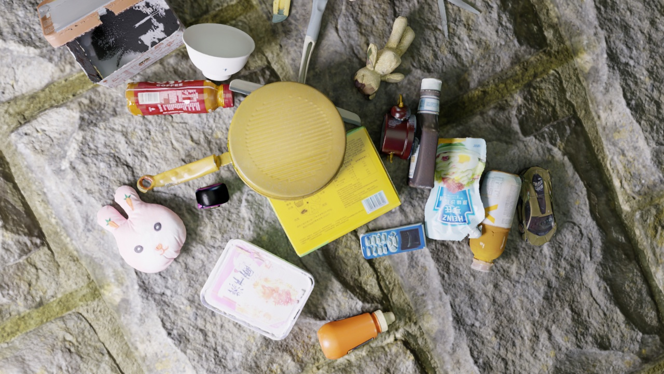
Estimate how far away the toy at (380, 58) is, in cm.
85.4
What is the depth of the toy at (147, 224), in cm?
83.9
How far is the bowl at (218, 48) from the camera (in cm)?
81.0
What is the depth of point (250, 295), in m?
0.833
